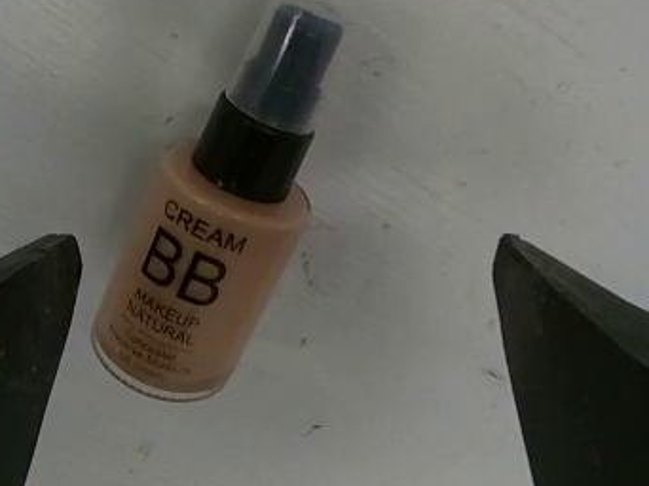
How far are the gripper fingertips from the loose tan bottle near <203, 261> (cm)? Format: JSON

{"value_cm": 1.9}

